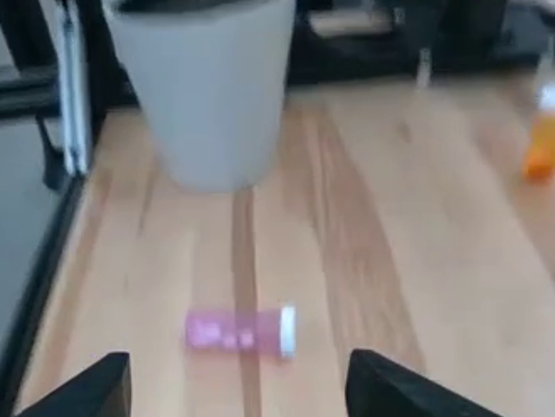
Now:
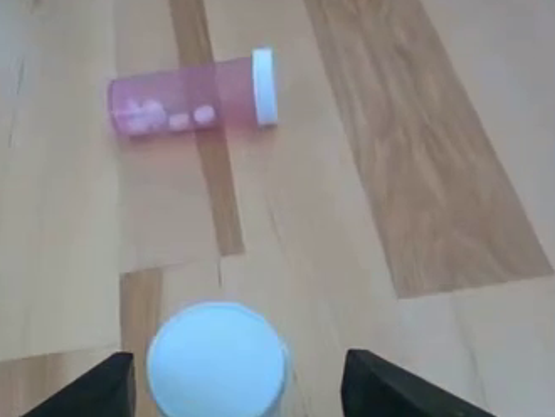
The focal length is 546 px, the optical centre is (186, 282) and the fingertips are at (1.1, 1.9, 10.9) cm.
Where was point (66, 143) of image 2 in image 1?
[151, 343]
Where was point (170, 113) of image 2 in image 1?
[224, 336]
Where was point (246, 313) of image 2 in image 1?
out of view
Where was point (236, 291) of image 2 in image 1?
out of view
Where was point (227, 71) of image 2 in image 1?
[264, 317]
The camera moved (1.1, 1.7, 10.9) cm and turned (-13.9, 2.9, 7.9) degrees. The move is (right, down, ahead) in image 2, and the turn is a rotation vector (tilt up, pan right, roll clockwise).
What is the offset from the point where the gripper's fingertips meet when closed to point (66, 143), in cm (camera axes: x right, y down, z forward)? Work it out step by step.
In image 1: (151, 343)
Lens distortion: small
With the camera's turn undone = (151, 343) rotated by (13.9, -2.9, -7.9) degrees = (123, 216)
Shift in y = 216 - 143 = 73 px
Pixels from centre = 216 - 282 = -66 px
Depth = (focal length × move down - pixels from centre × move ahead) / shift = (546 × 1.7 - (-66) × 10.9) / 73 = (928.2 - (-719.4)) / 73 = 1647.6 / 73 = 22.6 cm
Right of the camera = (x - centre x) × depth / focal length = (66 - 186) × 22.6 / 546 = -5.0 cm
Down from the camera = (y - centre y) × depth / focal length = (143 - 282) × 22.6 / 546 = -5.8 cm
Offset = (right, down, depth) - fingertips = (-5.0, -5.8, 22.6) - (1.1, 1.9, 10.9) = (-6.1, -7.7, 11.7) cm
Between the fingers? no
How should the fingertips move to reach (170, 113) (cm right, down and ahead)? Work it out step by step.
In image 1: (224, 336)
Lens distortion: small
With the camera's turn undone = (224, 336) rotated by (13.9, -2.9, -7.9) degrees = (194, 199)
Shift in y = 199 - 113 = 86 px
Pixels from centre = 199 - 282 = -83 px
Depth = (focal length × move down - pixels from centre × move ahead) / shift = (546 × 1.7 - (-83) × 10.9) / 86 = (928.2 - (-904.7)) / 86 = 1832.9 / 86 = 21.3 cm
Right of the camera = (x - centre x) × depth / focal length = (170 - 186) × 21.3 / 546 = -0.6 cm
Down from the camera = (y - centre y) × depth / focal length = (113 - 282) × 21.3 / 546 = -6.6 cm
Offset = (right, down, depth) - fingertips = (-0.6, -6.6, 21.3) - (1.1, 1.9, 10.9) = (-1.7, -8.5, 10.4) cm
Between the fingers? no
